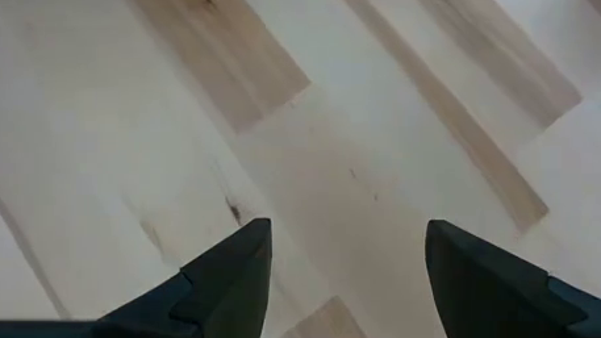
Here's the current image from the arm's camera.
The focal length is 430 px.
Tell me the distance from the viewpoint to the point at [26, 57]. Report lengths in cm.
The camera is 18.4 cm from the point at [26, 57].
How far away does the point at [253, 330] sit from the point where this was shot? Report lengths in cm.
I'd estimate 8.5 cm.
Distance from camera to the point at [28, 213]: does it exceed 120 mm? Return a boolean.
true
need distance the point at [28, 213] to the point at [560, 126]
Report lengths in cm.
It's about 21.9 cm.
